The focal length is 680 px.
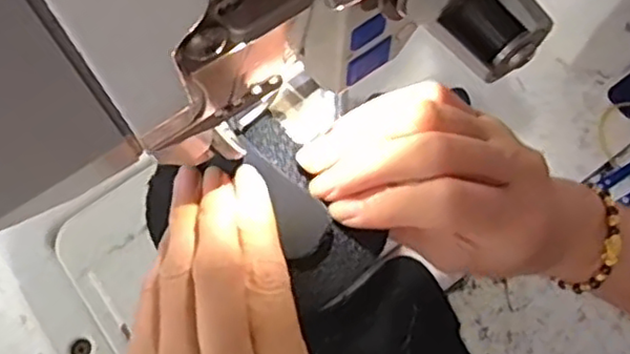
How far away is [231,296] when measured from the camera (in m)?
0.224

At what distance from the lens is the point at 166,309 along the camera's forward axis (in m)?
0.230

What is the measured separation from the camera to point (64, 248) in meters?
0.430

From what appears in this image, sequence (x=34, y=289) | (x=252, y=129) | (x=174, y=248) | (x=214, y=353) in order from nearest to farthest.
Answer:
(x=214, y=353) → (x=174, y=248) → (x=252, y=129) → (x=34, y=289)

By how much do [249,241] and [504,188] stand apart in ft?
0.303

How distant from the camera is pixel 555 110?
0.456m

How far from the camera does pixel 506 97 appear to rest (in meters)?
0.457

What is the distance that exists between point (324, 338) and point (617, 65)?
0.899ft

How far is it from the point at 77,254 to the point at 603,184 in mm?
340

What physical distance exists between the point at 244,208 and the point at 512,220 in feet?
0.317

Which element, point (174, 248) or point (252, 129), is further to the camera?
point (252, 129)

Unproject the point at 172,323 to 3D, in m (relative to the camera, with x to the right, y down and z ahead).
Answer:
(-0.046, 0.047, 0.227)

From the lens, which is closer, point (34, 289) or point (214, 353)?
point (214, 353)

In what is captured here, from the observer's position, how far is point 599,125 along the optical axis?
45.4cm

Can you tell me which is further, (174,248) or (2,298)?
(2,298)

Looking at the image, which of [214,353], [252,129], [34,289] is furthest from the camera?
[34,289]

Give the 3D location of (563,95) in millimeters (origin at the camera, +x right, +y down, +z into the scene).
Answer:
(172, -57, 461)

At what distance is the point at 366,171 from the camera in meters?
0.239

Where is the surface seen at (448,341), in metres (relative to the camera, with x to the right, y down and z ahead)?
(0.080, 0.098, 0.411)

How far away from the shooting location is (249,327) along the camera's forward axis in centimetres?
22.5

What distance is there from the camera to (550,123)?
45.2cm

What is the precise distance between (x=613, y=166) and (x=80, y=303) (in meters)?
0.353

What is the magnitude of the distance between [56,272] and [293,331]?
250 millimetres
